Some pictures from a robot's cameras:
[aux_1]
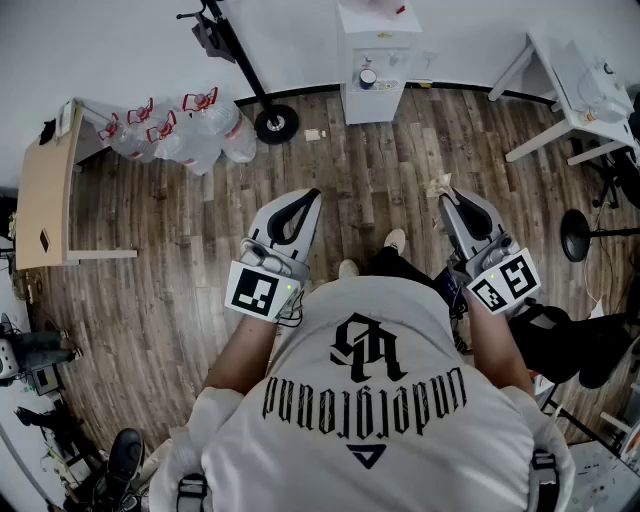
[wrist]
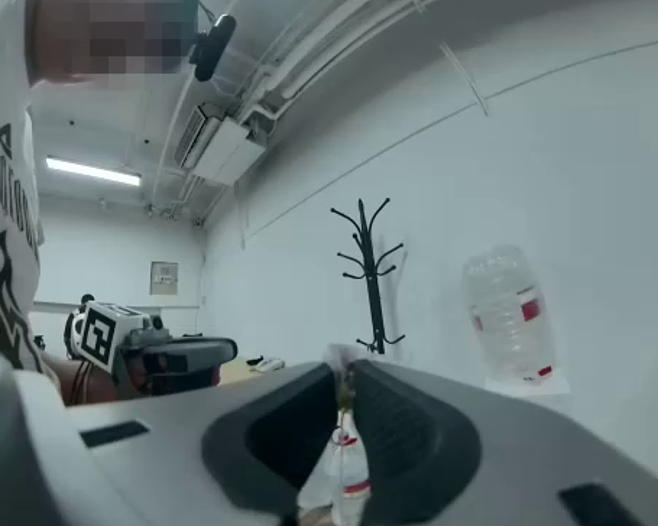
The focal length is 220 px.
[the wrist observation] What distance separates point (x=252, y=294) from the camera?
238 centimetres
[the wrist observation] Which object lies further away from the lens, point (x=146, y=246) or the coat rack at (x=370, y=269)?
point (x=146, y=246)
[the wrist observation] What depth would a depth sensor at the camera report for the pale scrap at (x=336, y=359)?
11 centimetres
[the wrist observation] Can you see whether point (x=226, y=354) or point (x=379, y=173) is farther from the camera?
point (x=379, y=173)
